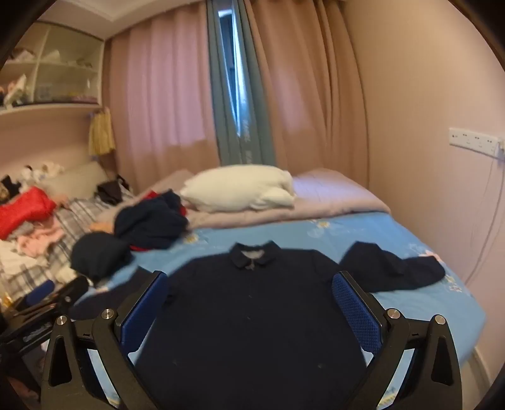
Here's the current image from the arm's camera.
Suppose a half-photo thumbnail must exclude the part of the navy garment at <153, 224>. Which half, left or right, should it show?
A. right
B. left
A. right
Would nudging the camera leftward bring the navy garment at <153, 224> closer to the middle of the view?
A. no
B. yes
B. yes
